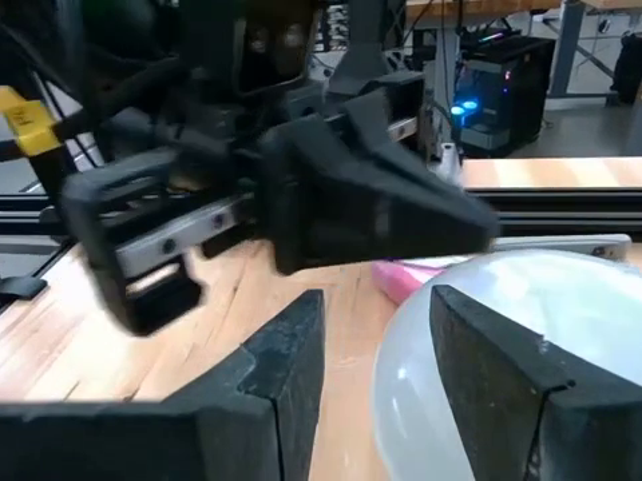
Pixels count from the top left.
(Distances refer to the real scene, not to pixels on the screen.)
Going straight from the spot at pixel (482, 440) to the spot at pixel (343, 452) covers 209 millimetres.
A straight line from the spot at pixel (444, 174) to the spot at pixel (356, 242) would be 361 millimetres long.
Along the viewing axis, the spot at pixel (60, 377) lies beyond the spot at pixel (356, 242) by 176 millimetres.
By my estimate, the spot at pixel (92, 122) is 159 millimetres from the camera.
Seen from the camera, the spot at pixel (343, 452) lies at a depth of 264 millimetres.
